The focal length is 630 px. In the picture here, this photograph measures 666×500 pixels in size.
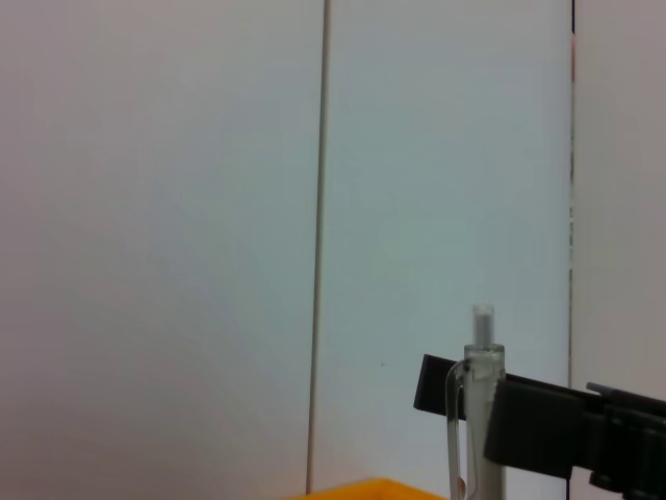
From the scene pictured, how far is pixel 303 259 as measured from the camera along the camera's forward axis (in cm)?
46.5

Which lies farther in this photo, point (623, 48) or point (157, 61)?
point (623, 48)

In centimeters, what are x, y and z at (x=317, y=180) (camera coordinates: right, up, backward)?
(-0.6, 5.4, -47.7)

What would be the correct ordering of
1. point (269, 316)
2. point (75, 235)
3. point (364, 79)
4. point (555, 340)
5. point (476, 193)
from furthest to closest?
point (555, 340) > point (476, 193) > point (364, 79) > point (269, 316) > point (75, 235)

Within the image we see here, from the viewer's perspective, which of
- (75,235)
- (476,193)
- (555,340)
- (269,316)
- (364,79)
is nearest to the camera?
(75,235)

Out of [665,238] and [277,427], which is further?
[665,238]

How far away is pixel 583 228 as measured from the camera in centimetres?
73.1

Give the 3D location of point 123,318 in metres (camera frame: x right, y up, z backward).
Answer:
(-0.120, -0.039, -0.376)

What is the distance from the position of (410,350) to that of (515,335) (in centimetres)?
16.5

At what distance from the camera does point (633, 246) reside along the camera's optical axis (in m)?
0.694

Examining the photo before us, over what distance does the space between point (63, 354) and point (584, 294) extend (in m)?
0.574

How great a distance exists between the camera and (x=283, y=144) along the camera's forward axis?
45.6 centimetres

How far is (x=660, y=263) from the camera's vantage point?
67.6cm

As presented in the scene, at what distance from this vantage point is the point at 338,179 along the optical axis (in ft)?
1.608

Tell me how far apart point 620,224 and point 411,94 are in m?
0.313

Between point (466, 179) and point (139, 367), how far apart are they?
356 millimetres

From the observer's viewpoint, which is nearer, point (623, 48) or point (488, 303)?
point (488, 303)

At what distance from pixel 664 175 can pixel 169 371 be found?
0.558 meters

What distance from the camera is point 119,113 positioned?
379 millimetres

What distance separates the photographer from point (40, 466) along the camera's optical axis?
0.346m

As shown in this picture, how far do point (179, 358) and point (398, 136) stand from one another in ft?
0.864

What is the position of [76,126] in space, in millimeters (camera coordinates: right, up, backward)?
(-142, 72, -363)

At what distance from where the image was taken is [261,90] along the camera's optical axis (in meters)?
0.444
